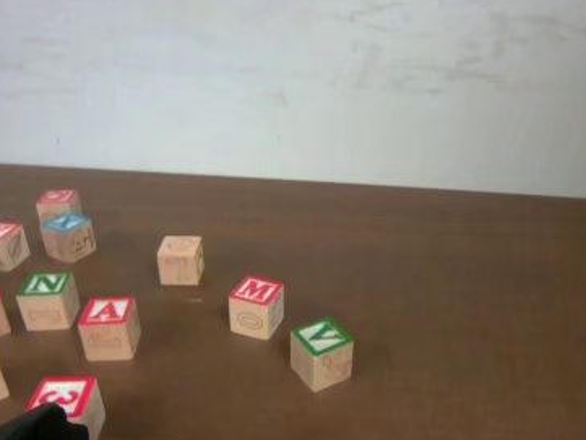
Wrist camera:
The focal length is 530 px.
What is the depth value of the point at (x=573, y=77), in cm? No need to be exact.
Approximately 56 cm
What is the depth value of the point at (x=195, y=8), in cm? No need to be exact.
Approximately 57 cm
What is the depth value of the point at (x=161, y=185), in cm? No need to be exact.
Approximately 62 cm
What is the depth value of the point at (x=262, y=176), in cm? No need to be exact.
Approximately 65 cm
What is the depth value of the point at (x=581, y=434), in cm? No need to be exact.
Approximately 30 cm
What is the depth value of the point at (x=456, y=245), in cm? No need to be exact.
Approximately 50 cm
